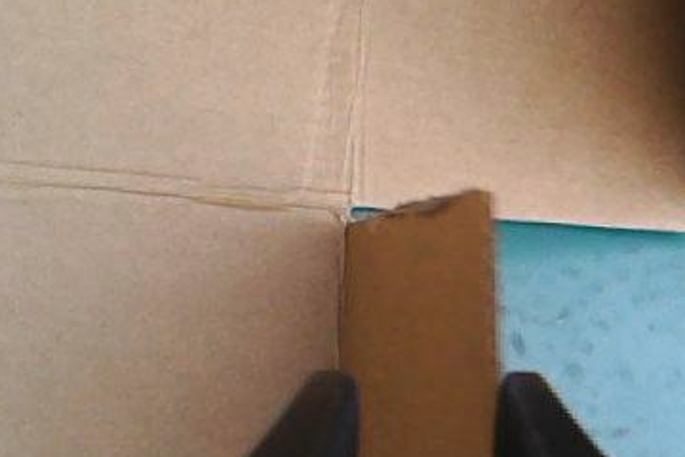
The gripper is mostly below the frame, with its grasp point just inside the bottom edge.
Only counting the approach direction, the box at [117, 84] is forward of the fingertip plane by 4.0 in.
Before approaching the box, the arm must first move 2.7 in left and 0.8 in up.
